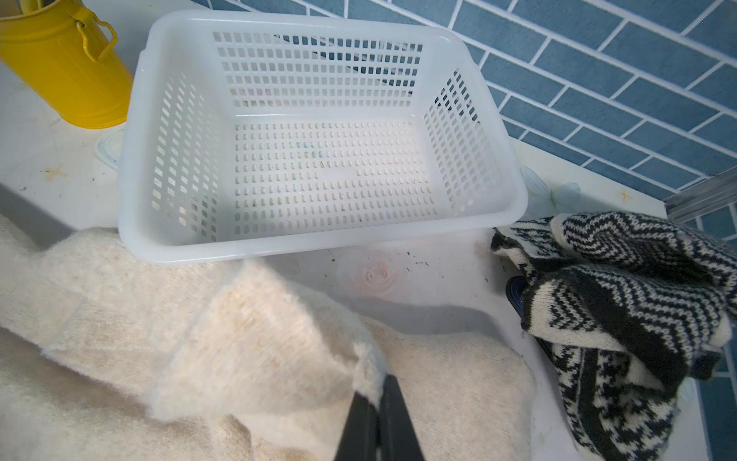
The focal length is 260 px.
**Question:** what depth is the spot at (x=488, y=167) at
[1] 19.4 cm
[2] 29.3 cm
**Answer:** 2

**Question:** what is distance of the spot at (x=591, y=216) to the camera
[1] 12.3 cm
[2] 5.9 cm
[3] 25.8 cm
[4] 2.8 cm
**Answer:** 3

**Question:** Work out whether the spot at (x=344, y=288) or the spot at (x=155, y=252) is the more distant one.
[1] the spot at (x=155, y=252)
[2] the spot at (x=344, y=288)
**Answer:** 2

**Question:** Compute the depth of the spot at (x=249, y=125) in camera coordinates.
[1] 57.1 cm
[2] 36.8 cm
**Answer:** 2

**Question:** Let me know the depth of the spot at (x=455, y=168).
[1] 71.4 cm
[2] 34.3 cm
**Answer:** 2

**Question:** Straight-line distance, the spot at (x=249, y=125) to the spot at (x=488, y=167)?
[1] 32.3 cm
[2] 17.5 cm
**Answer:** 1

